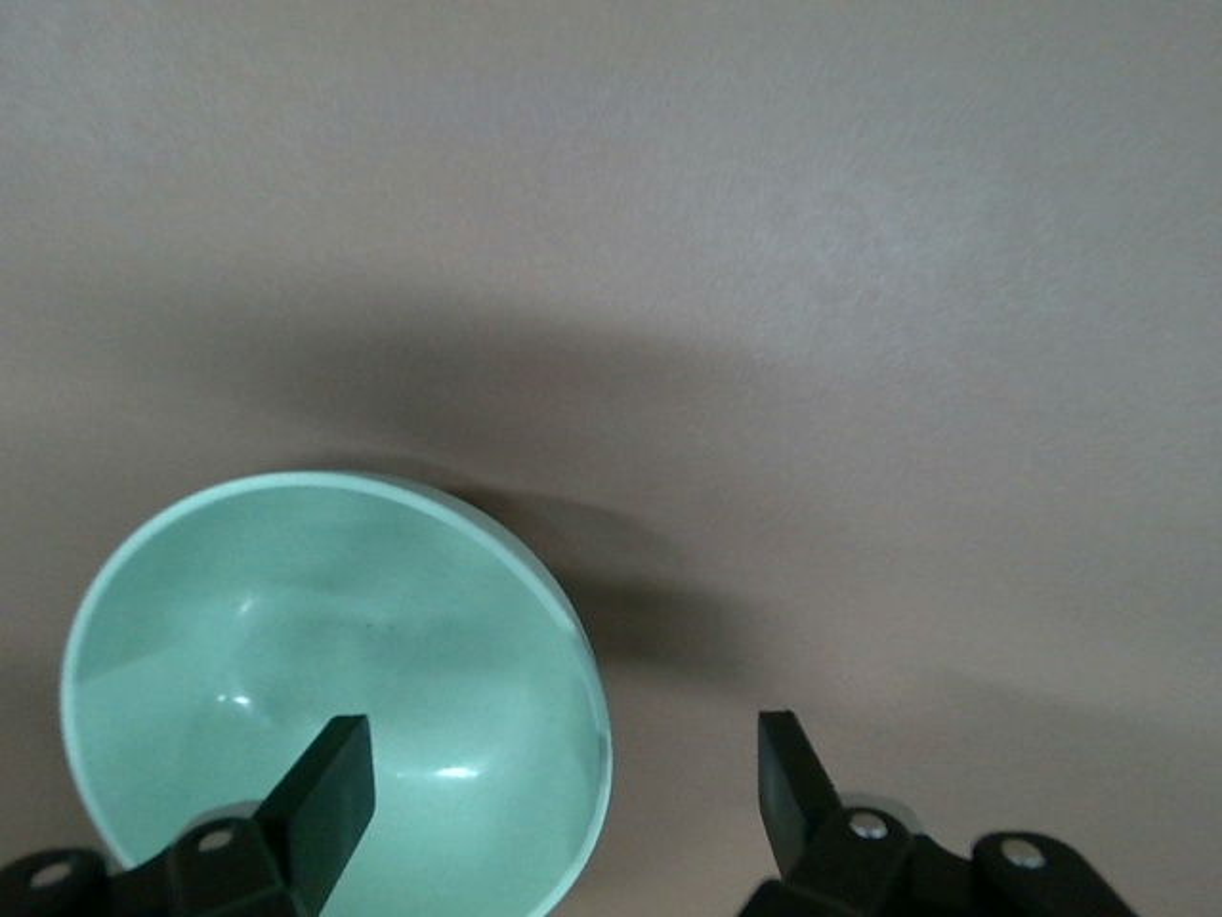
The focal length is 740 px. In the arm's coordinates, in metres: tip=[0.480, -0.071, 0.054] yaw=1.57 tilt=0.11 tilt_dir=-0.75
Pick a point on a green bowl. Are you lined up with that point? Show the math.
Green bowl: pixel (281, 602)
Going straight down, the gripper lands at: (585, 654)
Offset right in the picture ≈ -0.090 m
Offset up in the picture ≈ 0.010 m
Picture right, in the arm's axes = (cos(yaw), sin(yaw)) = (cos(1.57), sin(1.57)) = (0.001, 1.000)
Picture up, in the arm's axes = (-sin(yaw), cos(yaw)) = (-1.000, 0.001)
Move = offset right * picture right + offset up * picture up = -0.090 * (0.001, 1.000) + 0.010 * (-1.000, 0.001) = (-0.010, -0.090) m
New position = tip + move = (0.480, -0.071) + (-0.010, -0.090) = (0.470, -0.161) m
Length of the move = sqrt((-0.010)^2 + (-0.090)^2) = 0.091 m
Lined up (within 0.02 m)? 0.091 >= 0.02, so no
